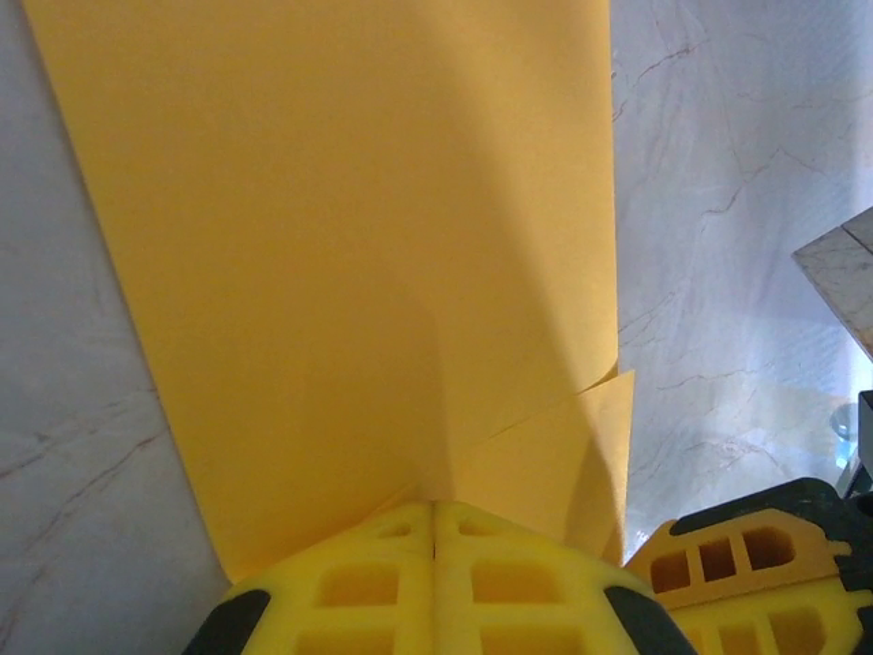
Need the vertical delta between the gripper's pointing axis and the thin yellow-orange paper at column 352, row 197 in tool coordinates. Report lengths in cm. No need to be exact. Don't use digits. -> six centimetres up
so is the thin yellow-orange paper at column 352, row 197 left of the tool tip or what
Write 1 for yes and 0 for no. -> 1
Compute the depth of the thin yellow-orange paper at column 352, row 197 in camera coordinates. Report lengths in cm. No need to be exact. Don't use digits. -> eight centimetres
